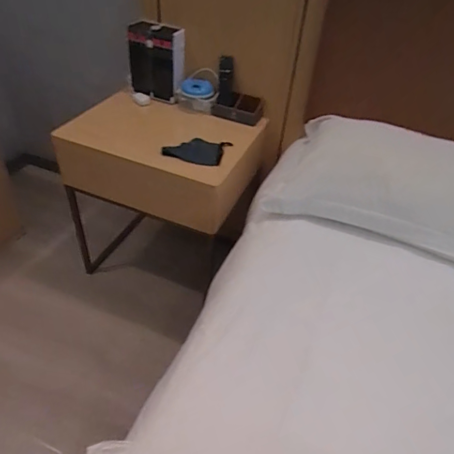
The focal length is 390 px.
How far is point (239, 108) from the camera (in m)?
1.295
